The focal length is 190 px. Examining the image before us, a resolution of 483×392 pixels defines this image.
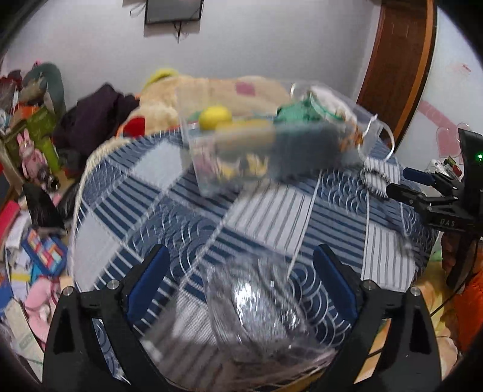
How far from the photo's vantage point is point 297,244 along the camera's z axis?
16.3 centimetres

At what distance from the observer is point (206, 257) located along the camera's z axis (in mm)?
152

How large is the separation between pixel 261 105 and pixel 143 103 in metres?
0.50

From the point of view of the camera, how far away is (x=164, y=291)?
0.425ft

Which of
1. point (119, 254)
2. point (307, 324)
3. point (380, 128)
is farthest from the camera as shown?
point (380, 128)

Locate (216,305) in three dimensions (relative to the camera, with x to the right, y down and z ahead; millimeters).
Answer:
(-18, 77, 112)

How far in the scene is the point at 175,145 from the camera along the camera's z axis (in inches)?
9.88

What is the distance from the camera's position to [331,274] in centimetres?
8.2

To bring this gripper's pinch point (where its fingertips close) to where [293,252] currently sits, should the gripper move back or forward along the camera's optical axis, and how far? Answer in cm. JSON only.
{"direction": "forward", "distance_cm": 2.8}

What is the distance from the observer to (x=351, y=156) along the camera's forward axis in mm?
230

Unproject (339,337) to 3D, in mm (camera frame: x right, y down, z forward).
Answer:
(81, 119, 104)

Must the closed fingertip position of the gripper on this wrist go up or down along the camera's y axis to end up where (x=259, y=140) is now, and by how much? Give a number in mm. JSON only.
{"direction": "up", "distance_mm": 82}

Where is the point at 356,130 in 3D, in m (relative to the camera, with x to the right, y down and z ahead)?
(0.132, -0.076, 0.177)

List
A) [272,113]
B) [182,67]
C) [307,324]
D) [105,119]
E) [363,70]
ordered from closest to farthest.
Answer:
[307,324]
[272,113]
[105,119]
[182,67]
[363,70]

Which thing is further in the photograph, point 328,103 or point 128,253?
point 328,103

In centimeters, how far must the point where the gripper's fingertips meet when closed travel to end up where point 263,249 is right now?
3.7

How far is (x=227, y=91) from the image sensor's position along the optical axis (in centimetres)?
25.9

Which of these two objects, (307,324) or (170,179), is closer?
(307,324)

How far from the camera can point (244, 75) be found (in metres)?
1.36

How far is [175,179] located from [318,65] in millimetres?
1977

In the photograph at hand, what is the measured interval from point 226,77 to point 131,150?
4.661 feet

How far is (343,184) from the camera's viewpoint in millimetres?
216

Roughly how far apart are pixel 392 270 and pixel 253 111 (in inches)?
12.56

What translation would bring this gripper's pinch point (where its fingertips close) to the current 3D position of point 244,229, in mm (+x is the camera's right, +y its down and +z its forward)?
(2, -3, 41)

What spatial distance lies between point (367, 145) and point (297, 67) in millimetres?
1683

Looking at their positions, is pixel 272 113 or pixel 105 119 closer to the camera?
pixel 272 113

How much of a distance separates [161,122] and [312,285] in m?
0.58
